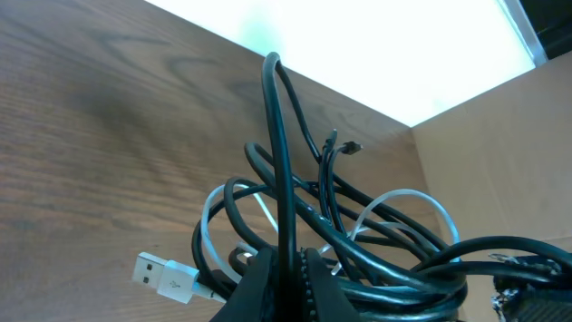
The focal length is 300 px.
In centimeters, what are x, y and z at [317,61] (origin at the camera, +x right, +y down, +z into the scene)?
(6.8, -21.4, 63.0)

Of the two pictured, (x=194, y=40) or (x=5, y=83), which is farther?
(x=194, y=40)

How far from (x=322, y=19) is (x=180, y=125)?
12.46 inches

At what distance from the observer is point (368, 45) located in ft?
1.982

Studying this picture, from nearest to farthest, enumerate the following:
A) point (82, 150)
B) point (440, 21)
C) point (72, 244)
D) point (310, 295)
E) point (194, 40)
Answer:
point (310, 295), point (72, 244), point (82, 150), point (194, 40), point (440, 21)

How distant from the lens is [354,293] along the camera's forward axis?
0.312 feet

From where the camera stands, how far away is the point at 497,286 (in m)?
0.102

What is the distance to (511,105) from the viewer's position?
2.527ft

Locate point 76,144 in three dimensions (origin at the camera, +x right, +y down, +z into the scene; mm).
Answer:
(-231, -18, 324)

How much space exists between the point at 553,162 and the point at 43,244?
3.138ft

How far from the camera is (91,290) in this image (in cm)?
28.8

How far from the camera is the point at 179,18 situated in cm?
48.6

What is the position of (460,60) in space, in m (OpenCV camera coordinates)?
(0.411, -0.236, 0.682)

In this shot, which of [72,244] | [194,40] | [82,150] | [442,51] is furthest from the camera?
[442,51]

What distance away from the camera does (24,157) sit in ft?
0.953

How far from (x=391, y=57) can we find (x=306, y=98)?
20.7cm

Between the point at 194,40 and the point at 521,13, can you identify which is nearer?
the point at 194,40

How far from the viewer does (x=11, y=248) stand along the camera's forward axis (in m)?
0.262

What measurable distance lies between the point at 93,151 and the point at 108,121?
4.3cm

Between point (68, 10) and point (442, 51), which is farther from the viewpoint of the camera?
point (442, 51)

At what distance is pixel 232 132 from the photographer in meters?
0.475

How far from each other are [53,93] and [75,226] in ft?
0.496

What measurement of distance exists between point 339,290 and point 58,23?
0.455 m
